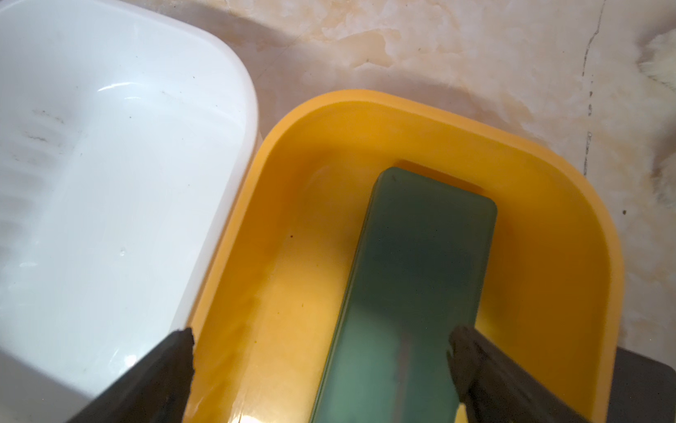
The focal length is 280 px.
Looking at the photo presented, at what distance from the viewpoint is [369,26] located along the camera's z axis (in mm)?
207

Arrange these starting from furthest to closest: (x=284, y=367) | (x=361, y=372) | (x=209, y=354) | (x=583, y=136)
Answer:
(x=583, y=136) > (x=284, y=367) > (x=361, y=372) > (x=209, y=354)

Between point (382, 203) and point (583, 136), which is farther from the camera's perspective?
point (583, 136)

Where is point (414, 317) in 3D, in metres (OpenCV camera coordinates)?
(0.041, 0.053, 0.156)

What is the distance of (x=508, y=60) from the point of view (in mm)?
209

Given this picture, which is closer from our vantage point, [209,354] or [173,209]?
[209,354]

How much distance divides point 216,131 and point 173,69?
4.3 cm

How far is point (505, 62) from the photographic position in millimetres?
209

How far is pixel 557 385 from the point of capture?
133 millimetres

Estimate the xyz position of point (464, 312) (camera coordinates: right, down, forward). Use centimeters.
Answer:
(6.8, 5.0, 15.8)

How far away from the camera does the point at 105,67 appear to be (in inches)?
6.84

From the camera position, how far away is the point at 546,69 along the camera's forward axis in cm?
21.0

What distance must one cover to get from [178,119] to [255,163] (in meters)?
0.109

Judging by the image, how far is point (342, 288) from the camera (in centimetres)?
18.0

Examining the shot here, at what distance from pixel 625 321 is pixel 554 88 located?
15.2 cm

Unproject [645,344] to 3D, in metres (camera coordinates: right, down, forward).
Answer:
(0.192, 0.078, 0.192)

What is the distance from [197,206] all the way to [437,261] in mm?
155

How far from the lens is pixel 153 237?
0.582 ft

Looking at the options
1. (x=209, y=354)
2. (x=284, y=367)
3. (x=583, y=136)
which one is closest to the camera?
(x=209, y=354)

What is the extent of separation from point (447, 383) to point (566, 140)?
0.573 feet

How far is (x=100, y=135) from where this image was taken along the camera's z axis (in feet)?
0.599

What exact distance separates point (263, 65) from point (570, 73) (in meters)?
0.228

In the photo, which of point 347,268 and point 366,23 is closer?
point 347,268
